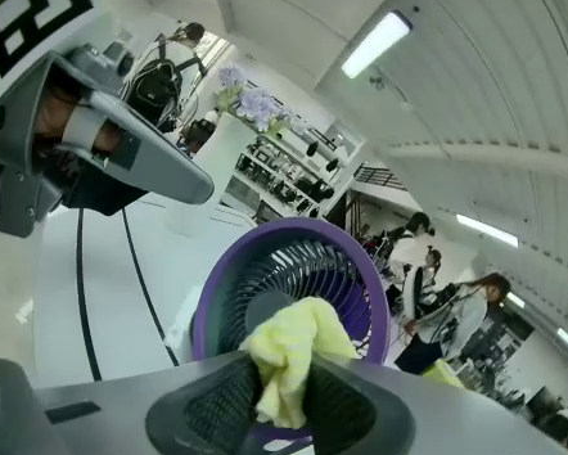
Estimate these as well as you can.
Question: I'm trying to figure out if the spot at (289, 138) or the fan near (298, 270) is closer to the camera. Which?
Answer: The fan near (298, 270) is in front.

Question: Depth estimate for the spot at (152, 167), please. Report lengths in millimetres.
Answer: About 102 mm from the camera.

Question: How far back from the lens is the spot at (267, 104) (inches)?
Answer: About 12.0 in.

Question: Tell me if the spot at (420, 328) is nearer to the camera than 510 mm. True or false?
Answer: false

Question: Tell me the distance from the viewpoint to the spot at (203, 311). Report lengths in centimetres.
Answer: 15.0 cm.

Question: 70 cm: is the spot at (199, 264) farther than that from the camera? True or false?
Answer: false

